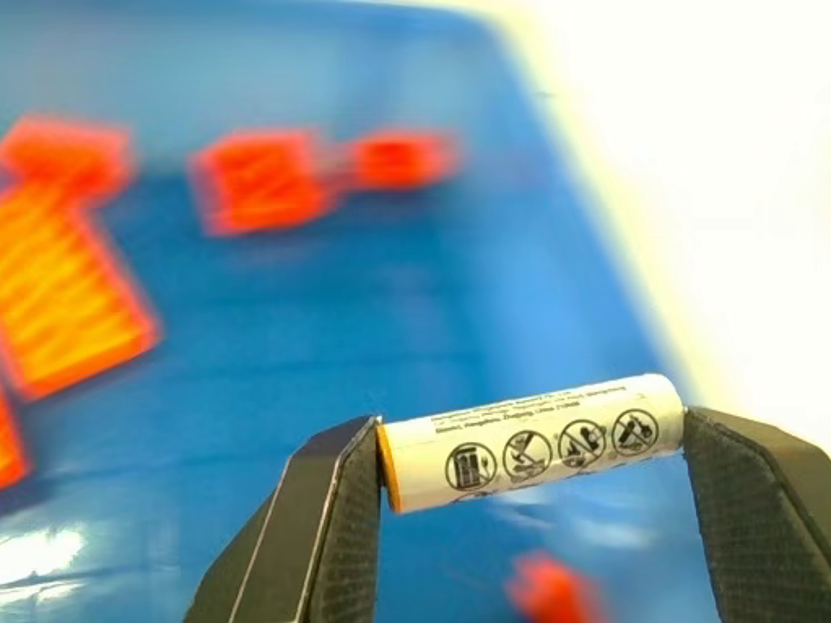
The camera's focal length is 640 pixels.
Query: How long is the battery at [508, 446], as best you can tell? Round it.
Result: 2 in
